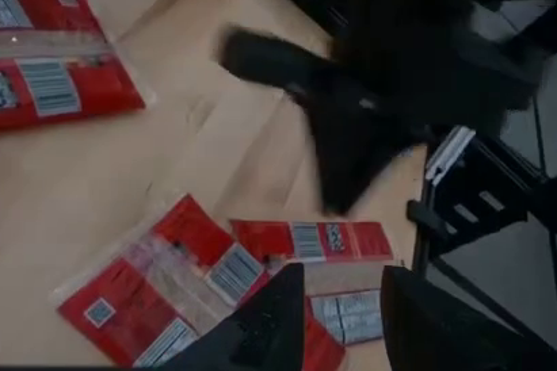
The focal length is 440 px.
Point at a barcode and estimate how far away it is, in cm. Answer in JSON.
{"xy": [44, 72], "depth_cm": 28.8}
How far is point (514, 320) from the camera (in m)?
2.03
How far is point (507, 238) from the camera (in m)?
2.35
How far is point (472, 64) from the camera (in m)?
0.20
